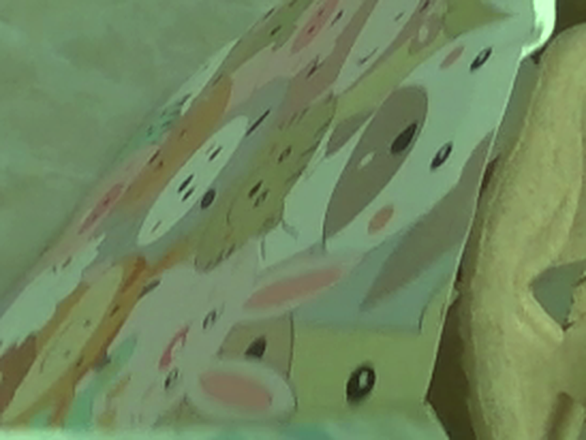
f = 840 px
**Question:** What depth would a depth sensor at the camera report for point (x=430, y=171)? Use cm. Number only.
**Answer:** 12.1

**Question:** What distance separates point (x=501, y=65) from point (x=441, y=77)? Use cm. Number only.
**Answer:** 1.3

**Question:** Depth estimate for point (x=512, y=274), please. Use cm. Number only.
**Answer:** 11.9

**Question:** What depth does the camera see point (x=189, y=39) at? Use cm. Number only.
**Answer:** 42.6

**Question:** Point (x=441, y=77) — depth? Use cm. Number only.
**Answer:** 13.8

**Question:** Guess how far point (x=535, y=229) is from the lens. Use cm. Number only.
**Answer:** 12.5

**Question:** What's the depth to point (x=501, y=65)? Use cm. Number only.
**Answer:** 12.7

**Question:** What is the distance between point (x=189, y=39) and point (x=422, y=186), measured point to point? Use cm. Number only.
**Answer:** 32.6

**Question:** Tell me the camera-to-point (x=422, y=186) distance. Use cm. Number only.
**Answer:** 12.0

